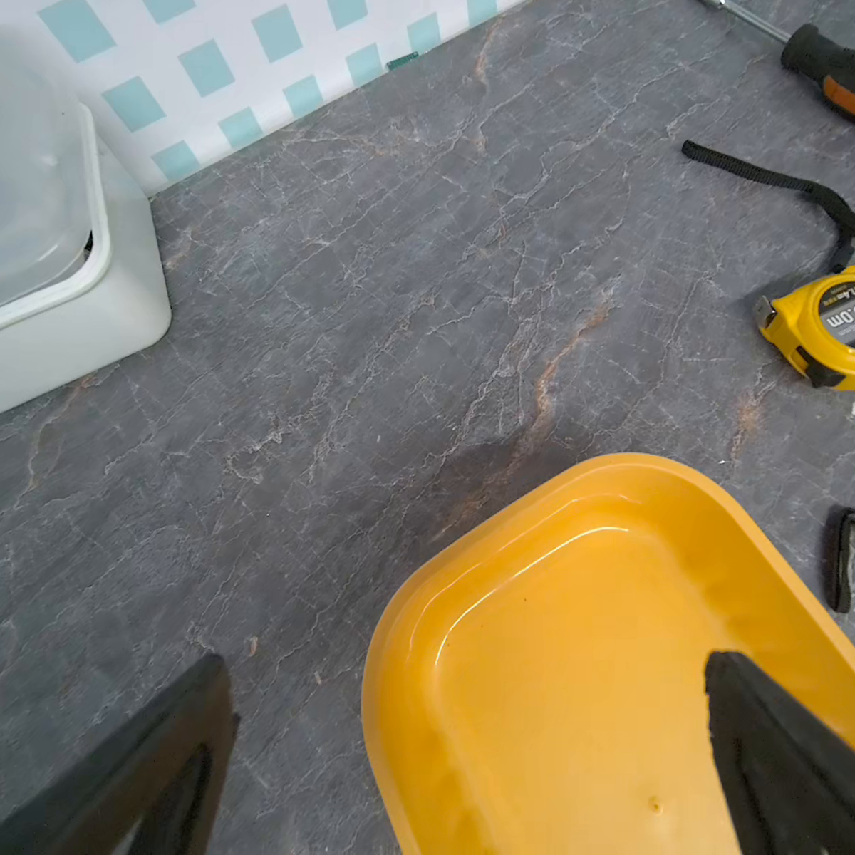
- Distance of the box seen at (585, 667) from the lens?
- 22.4 centimetres
- Which way must you shift to be aligned with the box seen at (585, 667): left or right?
- right
